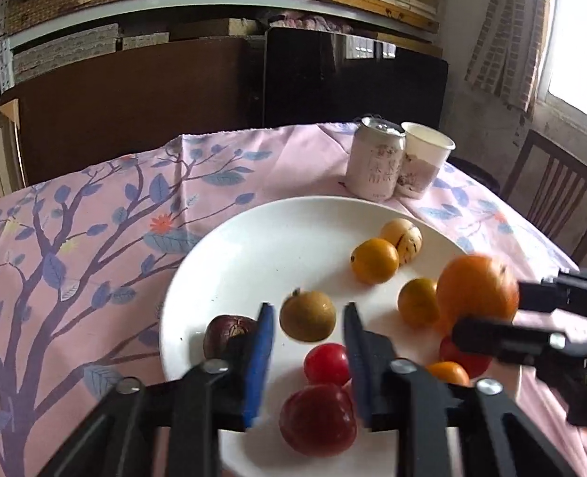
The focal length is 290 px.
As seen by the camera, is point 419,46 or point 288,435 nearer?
point 288,435

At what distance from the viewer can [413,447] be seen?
47 mm

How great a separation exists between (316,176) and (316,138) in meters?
0.131

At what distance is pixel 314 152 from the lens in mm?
427

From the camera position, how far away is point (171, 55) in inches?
28.93

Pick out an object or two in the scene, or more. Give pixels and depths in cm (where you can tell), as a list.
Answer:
- wooden chair (557,194)
- dark purple fruit (229,331)
- white plate (274,231): 25.5 cm
- small brownish-yellow fruit (308,316): 11.7 cm
- orange (477,291): 13.5 cm

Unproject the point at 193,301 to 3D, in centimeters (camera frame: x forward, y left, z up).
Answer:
(18.6, 6.8, -4.3)

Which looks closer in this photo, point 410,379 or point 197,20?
point 410,379

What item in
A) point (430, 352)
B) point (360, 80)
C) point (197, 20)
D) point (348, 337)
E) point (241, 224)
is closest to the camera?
point (348, 337)

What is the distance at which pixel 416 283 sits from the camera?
195 millimetres

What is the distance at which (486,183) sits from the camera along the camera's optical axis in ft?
3.832

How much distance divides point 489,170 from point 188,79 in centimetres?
143.7

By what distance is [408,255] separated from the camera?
0.241 m

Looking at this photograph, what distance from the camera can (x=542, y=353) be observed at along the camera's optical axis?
3.02 inches

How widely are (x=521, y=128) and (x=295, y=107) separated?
1089 mm

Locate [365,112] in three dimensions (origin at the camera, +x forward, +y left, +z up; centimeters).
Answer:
(110.6, -29.8, 52.7)

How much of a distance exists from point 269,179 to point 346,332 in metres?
0.276

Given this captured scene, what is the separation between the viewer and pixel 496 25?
2.730 feet
